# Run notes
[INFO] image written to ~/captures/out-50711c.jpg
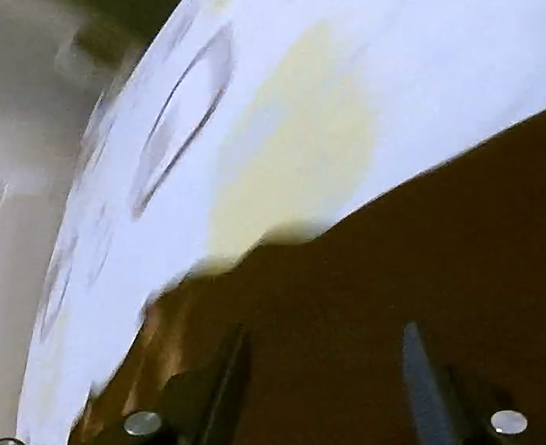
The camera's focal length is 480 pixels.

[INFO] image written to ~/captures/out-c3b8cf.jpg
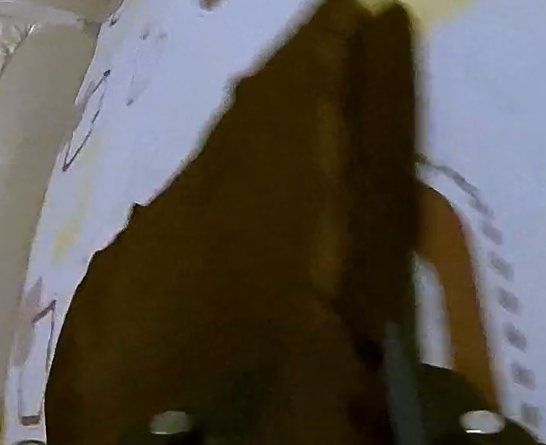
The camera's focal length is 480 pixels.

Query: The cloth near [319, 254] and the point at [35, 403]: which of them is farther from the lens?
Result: The point at [35, 403]
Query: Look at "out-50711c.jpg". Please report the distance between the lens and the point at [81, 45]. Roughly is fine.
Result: 2.51 m
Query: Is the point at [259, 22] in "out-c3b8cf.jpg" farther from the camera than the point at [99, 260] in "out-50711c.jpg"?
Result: No
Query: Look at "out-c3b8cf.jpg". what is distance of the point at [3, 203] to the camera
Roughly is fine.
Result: 1.11 m
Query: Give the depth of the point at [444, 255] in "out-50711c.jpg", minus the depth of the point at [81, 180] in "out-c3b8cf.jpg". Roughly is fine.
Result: -0.67 m
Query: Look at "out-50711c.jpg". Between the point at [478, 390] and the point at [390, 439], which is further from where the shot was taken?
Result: The point at [390, 439]
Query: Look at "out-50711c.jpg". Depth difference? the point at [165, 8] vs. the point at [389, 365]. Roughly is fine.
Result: 2.48 m
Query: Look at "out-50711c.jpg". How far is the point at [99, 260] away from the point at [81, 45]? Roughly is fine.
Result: 2.21 m
